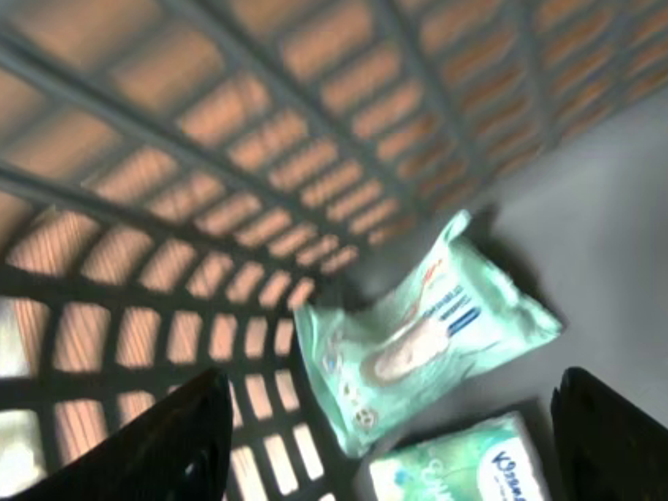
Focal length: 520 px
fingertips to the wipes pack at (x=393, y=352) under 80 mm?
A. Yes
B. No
B. No

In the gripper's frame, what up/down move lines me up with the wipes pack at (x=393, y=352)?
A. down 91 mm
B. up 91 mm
A. down 91 mm

